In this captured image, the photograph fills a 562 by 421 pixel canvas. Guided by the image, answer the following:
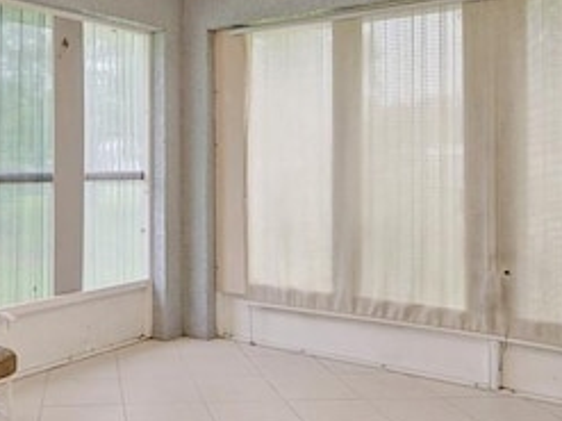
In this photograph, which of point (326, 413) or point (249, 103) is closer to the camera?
point (326, 413)

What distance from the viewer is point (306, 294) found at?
4644 mm

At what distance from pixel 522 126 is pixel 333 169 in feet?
3.60

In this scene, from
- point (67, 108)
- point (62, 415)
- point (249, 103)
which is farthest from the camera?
point (249, 103)

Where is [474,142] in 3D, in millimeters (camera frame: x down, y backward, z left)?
(-410, -4088, -1046)

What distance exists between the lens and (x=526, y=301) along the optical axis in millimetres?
4075

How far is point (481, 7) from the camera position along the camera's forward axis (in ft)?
13.2

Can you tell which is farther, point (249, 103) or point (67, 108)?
point (249, 103)

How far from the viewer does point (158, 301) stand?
479cm

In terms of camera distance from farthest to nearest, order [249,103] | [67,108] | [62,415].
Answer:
[249,103], [67,108], [62,415]

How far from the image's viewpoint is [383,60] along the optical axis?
169 inches

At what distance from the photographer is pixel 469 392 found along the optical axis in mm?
4168

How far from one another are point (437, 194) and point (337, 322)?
3.58ft

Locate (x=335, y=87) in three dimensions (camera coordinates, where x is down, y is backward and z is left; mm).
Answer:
(-818, -4431, -323)

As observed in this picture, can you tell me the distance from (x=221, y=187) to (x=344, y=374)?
150cm

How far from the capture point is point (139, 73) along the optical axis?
15.2ft

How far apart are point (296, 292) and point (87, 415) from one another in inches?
71.4

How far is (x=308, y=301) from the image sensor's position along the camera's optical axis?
182 inches

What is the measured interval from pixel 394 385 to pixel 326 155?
146cm

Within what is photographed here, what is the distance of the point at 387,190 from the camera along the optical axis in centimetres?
434

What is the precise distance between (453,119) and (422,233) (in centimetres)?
70

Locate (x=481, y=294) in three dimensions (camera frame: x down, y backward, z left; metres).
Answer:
(0.46, -4.16, -1.07)

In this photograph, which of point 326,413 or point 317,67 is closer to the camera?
point 326,413
